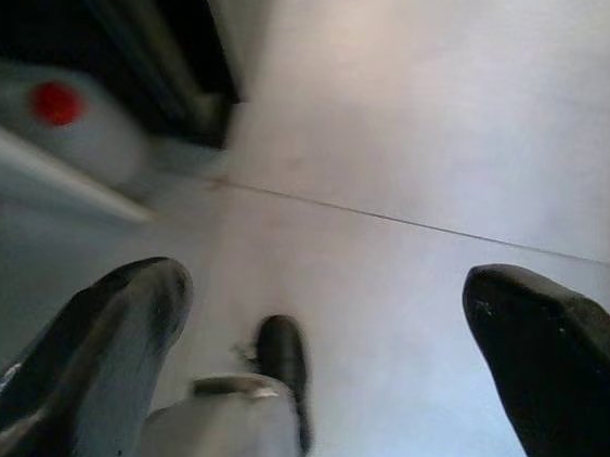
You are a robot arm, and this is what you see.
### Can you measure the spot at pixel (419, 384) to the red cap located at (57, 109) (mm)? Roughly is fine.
About 576 millimetres

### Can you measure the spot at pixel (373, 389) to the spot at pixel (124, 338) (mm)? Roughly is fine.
About 620 millimetres

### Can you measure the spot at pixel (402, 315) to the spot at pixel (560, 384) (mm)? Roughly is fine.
About 597 millimetres

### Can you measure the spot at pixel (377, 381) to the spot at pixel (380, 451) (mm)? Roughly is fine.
About 96 millimetres

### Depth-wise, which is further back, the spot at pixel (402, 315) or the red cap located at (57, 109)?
The spot at pixel (402, 315)

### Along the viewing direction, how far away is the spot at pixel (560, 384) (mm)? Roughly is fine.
About 70 millimetres

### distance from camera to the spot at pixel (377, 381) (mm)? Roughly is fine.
About 637 millimetres

